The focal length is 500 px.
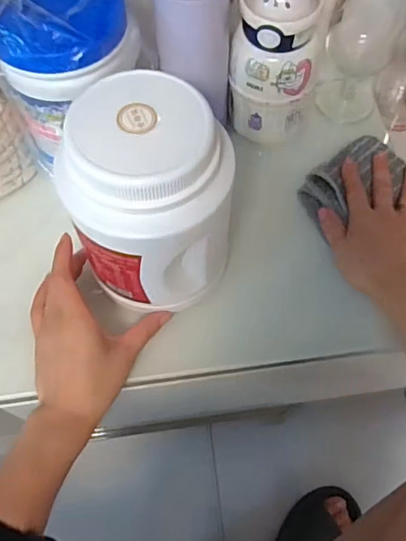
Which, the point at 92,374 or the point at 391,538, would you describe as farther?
the point at 391,538

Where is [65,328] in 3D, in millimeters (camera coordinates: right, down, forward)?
(-108, 47, 406)

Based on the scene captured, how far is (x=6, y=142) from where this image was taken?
48.2cm

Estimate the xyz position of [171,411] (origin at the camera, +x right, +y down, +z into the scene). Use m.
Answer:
(-0.044, 0.203, 0.729)

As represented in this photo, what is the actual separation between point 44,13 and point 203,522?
2.397ft

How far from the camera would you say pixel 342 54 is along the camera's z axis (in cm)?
51.6

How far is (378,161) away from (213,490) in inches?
22.75

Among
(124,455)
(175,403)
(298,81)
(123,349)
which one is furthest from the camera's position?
(124,455)

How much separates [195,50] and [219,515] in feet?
2.24

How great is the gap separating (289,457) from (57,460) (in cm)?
56.6

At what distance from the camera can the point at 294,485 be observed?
0.83m

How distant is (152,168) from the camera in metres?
0.32

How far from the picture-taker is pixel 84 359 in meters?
0.40

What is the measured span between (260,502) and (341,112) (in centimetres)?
61.3

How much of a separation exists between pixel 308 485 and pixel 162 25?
28.58 inches

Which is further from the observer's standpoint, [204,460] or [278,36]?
[204,460]

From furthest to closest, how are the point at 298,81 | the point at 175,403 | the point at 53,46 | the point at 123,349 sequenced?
the point at 175,403 > the point at 298,81 > the point at 123,349 > the point at 53,46

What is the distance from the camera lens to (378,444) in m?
0.82

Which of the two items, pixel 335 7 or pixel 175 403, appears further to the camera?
pixel 175 403

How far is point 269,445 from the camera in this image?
0.85m

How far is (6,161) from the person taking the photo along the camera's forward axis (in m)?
0.50

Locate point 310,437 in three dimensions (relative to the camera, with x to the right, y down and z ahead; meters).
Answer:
(0.185, 0.285, 0.850)

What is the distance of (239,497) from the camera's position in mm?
810
